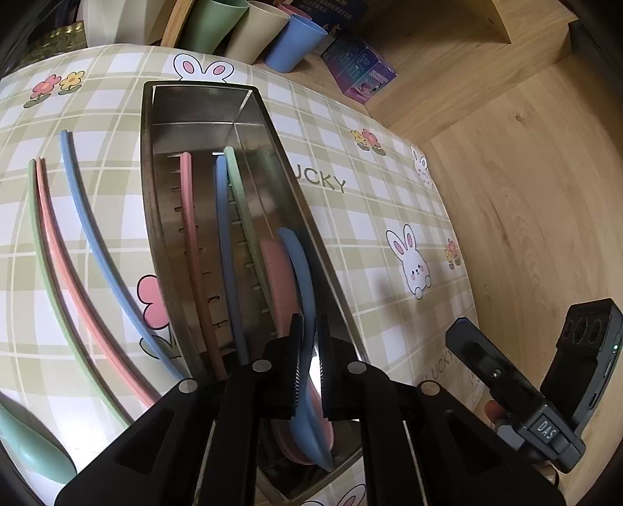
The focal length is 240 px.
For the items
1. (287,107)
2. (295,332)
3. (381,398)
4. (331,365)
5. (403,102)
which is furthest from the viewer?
(403,102)

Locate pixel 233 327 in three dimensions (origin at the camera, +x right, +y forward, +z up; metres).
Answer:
(-0.047, 0.138, -0.042)

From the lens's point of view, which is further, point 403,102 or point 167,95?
point 403,102

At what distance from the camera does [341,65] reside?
0.405 m

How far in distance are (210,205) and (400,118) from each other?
1.358ft

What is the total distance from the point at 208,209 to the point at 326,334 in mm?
115

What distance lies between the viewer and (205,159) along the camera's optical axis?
0.163m

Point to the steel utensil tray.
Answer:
(202, 106)

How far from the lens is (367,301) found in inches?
8.28

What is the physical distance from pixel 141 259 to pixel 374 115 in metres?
0.499

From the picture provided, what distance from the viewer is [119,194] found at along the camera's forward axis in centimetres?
11.6

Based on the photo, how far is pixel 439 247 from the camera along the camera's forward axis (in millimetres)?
357

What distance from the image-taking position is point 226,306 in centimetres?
14.0

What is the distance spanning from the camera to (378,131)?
37.7 cm

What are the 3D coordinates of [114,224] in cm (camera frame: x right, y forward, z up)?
(-12.1, 11.1, 2.1)

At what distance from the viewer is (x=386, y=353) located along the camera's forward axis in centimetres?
20.3

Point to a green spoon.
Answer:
[31, 447]

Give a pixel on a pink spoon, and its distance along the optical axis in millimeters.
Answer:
[274,268], 140 millimeters

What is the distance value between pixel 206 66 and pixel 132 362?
282 millimetres

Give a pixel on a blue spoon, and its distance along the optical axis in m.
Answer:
(301,272), 0.142 m

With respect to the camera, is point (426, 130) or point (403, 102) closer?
point (403, 102)
